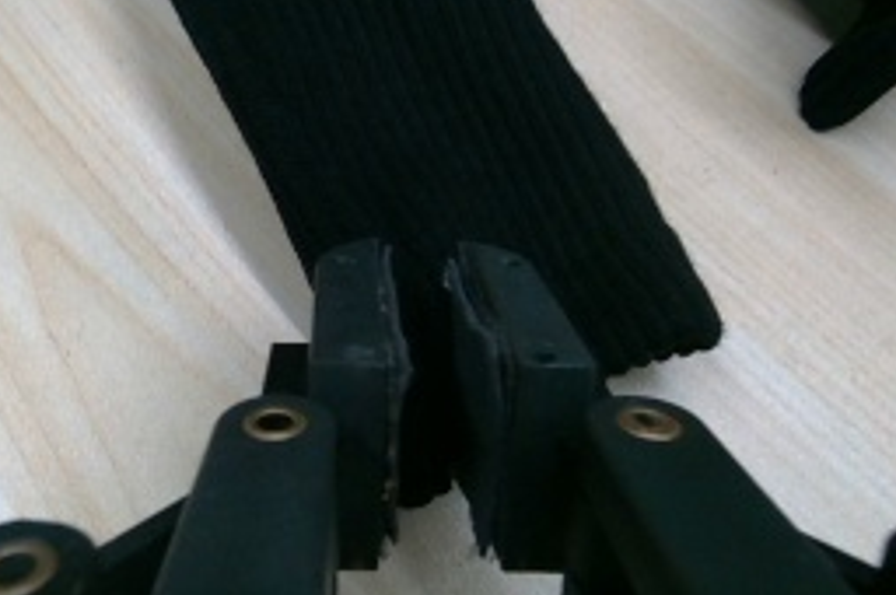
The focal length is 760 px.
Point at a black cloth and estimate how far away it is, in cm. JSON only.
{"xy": [432, 141], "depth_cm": 11.7}
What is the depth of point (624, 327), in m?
0.098
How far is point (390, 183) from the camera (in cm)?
11.2
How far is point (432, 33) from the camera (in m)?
0.131
